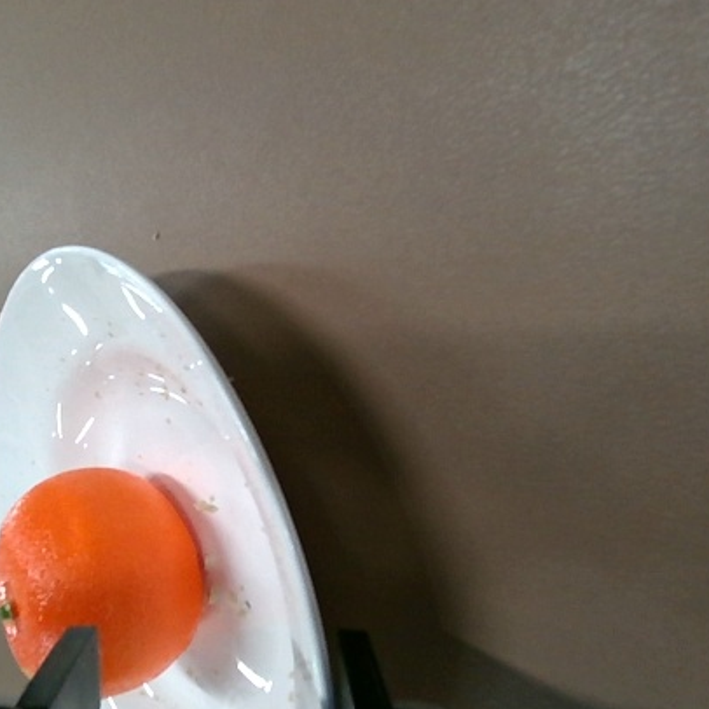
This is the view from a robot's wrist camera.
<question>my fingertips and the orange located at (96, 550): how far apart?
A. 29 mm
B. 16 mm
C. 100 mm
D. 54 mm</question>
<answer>D</answer>
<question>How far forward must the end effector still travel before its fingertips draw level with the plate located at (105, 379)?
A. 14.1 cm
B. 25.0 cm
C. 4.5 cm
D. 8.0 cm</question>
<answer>D</answer>
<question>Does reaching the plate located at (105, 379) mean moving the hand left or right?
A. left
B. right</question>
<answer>A</answer>
